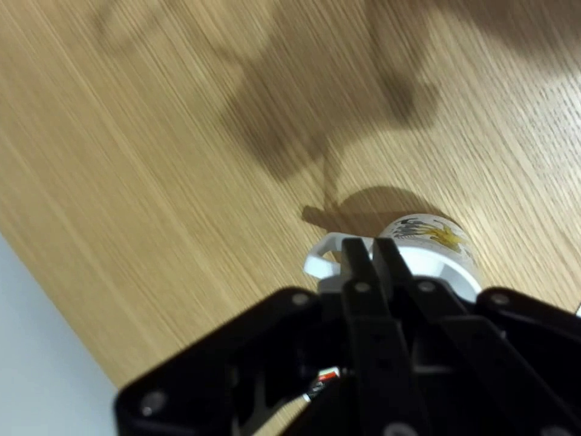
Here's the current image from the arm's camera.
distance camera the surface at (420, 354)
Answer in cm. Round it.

Roughly 12 cm

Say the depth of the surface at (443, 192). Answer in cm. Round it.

Roughly 34 cm

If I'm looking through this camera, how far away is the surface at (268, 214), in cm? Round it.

Roughly 40 cm

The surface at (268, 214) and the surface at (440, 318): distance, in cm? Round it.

Roughly 30 cm

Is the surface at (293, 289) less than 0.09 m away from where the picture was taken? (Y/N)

N

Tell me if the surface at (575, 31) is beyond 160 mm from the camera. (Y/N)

Y

